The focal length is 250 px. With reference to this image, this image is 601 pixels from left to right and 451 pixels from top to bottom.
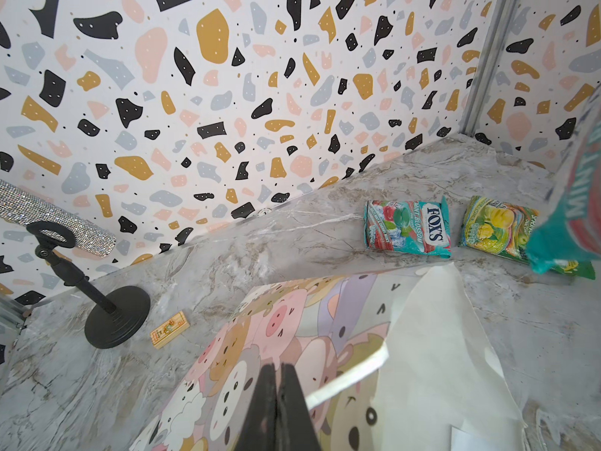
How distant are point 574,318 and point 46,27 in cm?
79.9

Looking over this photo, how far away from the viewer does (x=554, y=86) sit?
58.9cm

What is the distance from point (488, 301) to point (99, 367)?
0.620m

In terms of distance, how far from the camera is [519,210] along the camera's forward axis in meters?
0.471

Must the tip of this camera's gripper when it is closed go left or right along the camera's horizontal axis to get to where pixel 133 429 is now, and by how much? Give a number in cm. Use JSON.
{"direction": "left", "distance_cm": 22.3}

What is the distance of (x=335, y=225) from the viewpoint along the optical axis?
545mm

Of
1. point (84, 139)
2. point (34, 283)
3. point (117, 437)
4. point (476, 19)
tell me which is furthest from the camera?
point (476, 19)

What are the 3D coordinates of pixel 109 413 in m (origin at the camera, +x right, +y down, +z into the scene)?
(-0.280, 0.256, 0.332)

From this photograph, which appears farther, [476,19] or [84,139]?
[476,19]

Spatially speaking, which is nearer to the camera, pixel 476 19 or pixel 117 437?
pixel 117 437

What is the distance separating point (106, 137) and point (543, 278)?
2.417ft

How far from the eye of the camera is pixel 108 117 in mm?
404

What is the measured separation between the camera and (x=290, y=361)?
0.467 ft

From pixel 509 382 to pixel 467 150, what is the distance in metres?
0.524

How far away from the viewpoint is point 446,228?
469 mm

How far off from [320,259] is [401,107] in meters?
0.423

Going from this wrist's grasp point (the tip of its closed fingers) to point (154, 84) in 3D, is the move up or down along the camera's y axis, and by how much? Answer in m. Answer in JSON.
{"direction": "up", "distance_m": 0.274}

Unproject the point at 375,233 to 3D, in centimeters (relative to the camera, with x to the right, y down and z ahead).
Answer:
(13.3, 1.5, 47.0)

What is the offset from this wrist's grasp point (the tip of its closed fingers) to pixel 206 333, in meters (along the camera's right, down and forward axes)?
(-0.151, 0.115, 0.313)

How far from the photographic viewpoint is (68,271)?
0.349m

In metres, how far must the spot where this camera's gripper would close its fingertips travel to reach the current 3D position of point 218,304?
0.384

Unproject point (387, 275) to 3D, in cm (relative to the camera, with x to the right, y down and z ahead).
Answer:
(4.7, 2.6, 14.1)

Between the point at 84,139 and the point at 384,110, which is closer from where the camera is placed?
the point at 84,139

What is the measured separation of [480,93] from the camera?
701 millimetres

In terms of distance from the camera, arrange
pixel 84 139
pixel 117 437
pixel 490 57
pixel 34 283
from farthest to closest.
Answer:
pixel 490 57 → pixel 34 283 → pixel 84 139 → pixel 117 437

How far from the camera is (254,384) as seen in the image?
0.154 m

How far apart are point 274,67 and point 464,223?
439 millimetres
